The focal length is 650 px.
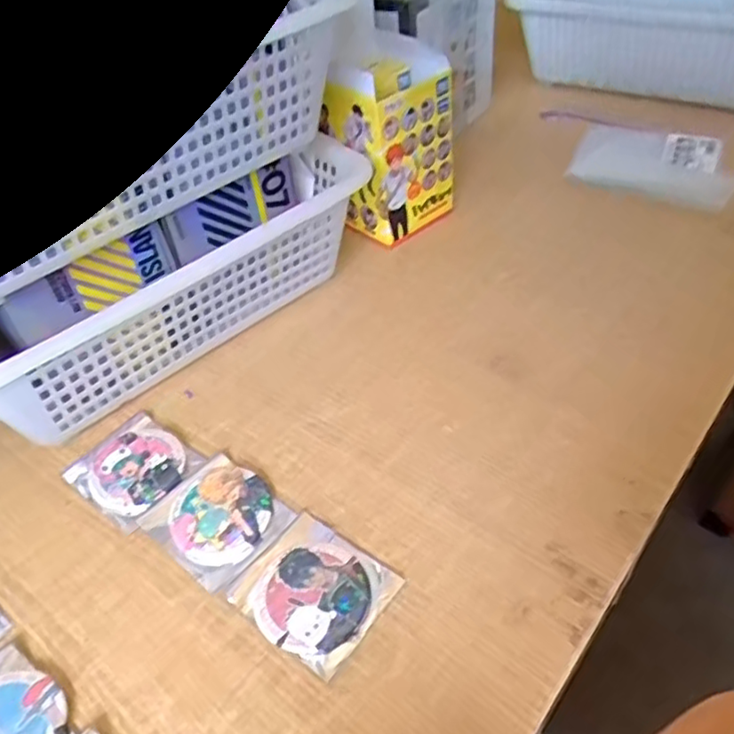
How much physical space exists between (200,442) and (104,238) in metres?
0.150

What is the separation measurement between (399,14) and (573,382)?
1.251ft

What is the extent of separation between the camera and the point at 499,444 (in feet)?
1.423

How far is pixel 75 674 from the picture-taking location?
348 mm

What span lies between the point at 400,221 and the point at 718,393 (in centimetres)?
29.9

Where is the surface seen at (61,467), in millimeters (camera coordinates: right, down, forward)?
(-213, 70, 454)

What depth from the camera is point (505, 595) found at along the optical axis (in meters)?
0.359

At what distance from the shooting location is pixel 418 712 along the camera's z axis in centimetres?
32.1

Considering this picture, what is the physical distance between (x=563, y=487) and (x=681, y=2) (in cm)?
59.5

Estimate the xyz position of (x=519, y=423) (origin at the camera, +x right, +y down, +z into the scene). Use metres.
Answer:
(0.105, 0.039, 0.448)

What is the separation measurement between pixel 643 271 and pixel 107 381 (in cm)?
42.1

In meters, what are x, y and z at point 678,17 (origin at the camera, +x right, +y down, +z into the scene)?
(0.345, -0.388, 0.722)

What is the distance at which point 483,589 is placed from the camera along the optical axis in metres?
0.363

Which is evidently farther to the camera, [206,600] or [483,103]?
[483,103]

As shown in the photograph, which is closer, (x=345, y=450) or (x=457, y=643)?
(x=457, y=643)

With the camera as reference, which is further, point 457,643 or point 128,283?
point 128,283

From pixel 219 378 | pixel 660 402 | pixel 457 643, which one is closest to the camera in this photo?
pixel 457 643

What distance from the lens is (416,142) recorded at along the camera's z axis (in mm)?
563

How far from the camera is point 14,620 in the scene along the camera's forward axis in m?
0.372

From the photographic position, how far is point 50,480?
0.447 meters

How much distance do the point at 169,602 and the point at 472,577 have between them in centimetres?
17.4

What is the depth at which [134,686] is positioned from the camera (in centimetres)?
34.1

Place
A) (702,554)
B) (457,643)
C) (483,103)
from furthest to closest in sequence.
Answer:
(702,554)
(483,103)
(457,643)
